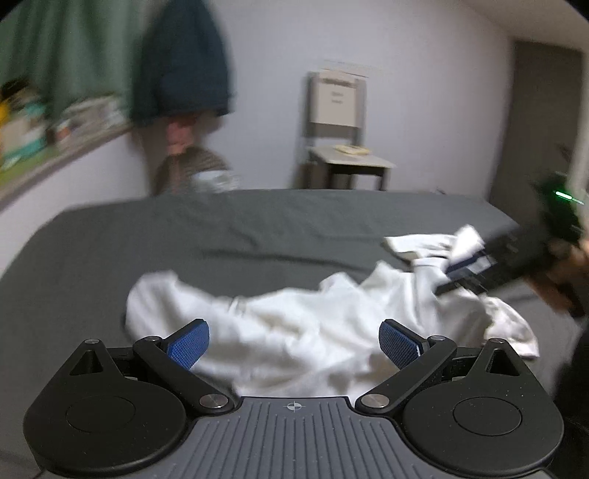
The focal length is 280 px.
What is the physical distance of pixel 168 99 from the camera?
1019mm

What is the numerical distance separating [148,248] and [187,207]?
0.179m

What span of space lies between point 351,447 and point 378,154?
2096 mm

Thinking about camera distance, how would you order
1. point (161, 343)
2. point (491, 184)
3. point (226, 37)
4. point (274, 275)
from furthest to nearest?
1. point (491, 184)
2. point (226, 37)
3. point (274, 275)
4. point (161, 343)

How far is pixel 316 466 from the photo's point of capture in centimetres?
4.1

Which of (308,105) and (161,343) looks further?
(308,105)

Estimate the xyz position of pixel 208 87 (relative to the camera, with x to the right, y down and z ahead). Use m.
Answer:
(-0.401, -0.814, 1.087)

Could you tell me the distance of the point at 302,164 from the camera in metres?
1.798

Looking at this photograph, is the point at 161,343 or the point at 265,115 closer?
the point at 161,343

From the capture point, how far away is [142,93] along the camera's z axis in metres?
0.949

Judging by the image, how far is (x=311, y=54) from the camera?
4.594ft

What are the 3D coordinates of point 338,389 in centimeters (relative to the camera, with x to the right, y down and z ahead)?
(4.2, 12.0, 23.0)

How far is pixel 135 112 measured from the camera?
99.2 cm

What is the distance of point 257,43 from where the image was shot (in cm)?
129.8

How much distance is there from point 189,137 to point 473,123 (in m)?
2.327

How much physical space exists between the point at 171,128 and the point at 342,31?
1.267 m

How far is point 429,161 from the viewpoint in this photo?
1.994 metres

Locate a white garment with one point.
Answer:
[294,331]

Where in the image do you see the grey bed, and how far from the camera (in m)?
(183, 228), 0.512 m
